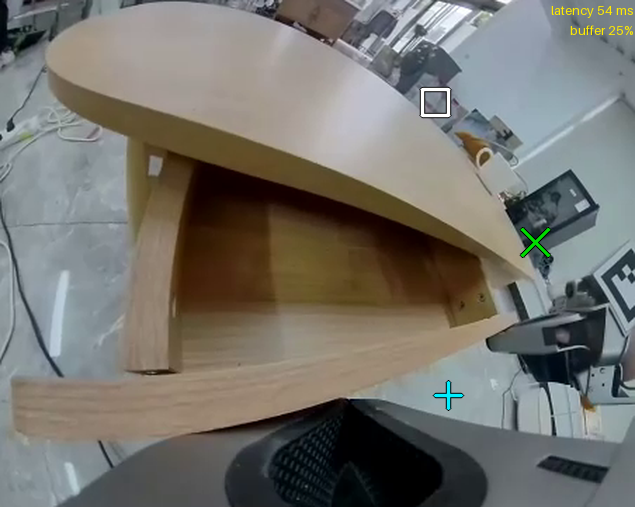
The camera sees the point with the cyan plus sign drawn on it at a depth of 67.4 cm.
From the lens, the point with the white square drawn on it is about 245.7 cm away.
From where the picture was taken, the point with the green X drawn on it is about 123.6 cm away.
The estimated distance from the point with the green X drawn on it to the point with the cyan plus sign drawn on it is 159.3 cm.
